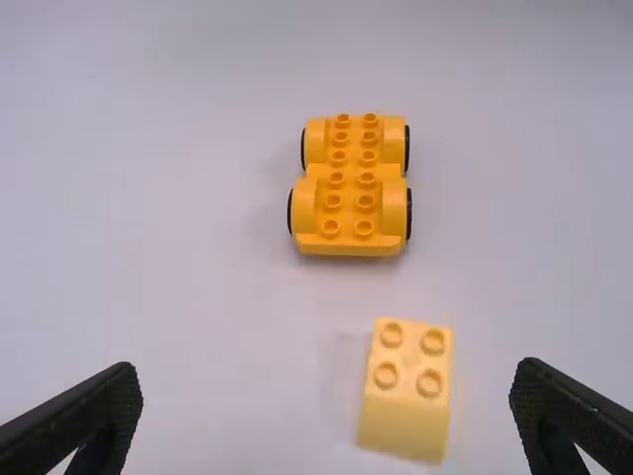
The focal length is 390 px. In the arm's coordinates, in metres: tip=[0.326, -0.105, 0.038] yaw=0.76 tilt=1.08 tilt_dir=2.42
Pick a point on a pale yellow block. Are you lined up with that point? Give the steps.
Pale yellow block: at (406, 397)
Spot straight below the gripper: (355, 428)
Error right in the picture ≈ 0.020 m
Error up in the picture ≈ 0.007 m
Picture right, in the arm's axes = (cos(yaw), sin(yaw)) = (cos(0.76), sin(0.76)) = (0.725, 0.689)
Picture up, in the arm's axes = (-sin(yaw), cos(yaw)) = (-0.689, 0.725)
Move = error right * picture right + error up * picture up = 0.020 * (0.725, 0.689) + 0.007 * (-0.689, 0.725) = (0.010, 0.019) m
Target = tip + move = (0.326, -0.105) + (0.010, 0.019) = (0.336, -0.086) m
Length of the move = sqrt(0.010^2 + 0.019^2) = 0.021 m
Lined up (within 0.02 m)? 0.021 >= 0.02, so no
